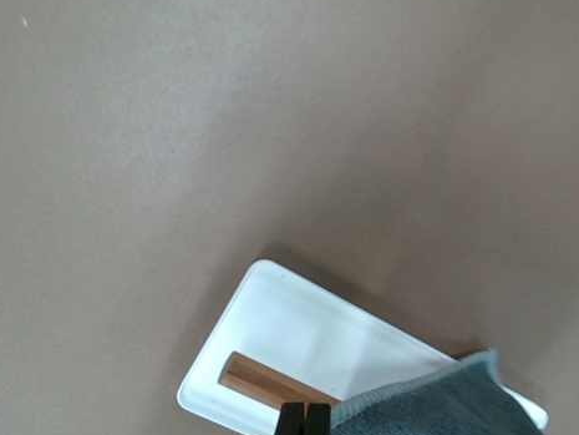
If I'm looking through this camera, how far away is pixel 15,425?
A) 51 millimetres
B) 92 millimetres
C) 300 millimetres
D) 166 millimetres
C
Straight-line distance, pixel 487,276 to pixel 67,35?
A) 285 millimetres
B) 171 millimetres
A
Report the depth value at pixel 523,55.
A) 83 millimetres
B) 290 millimetres
C) 155 millimetres
D) 45 millimetres
B
Checking: how far is pixel 207,138 from my camera right now?
A) 542 millimetres
B) 284 millimetres
B
How much distance separates the camera from pixel 487,276?
A) 486 millimetres
B) 310 millimetres
B
Does pixel 67,35 fall at a range of less than 600 millimetres from the camera?
A) No
B) Yes
B
camera to pixel 308,157 distance pls
A) 173 millimetres
B) 290 millimetres
B
